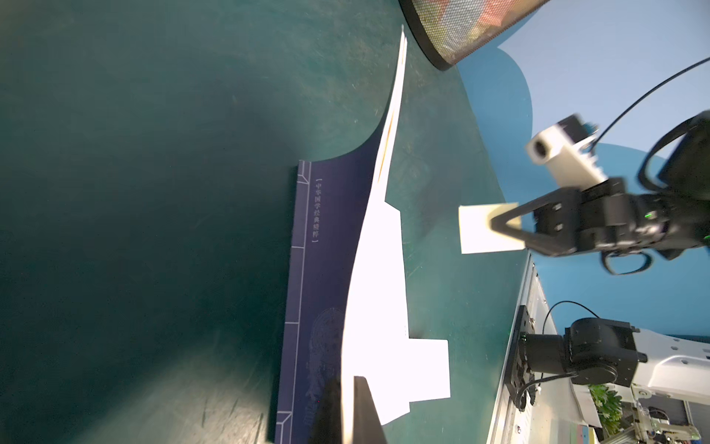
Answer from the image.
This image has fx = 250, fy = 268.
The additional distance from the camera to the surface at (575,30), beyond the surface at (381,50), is 14.3 cm.
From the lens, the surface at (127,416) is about 10.8 cm away.
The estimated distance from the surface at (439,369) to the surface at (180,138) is 30.0 cm.
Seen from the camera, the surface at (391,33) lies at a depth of 34.9 cm.
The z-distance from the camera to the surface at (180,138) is 14.2 cm.
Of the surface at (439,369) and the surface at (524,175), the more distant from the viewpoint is the surface at (524,175).
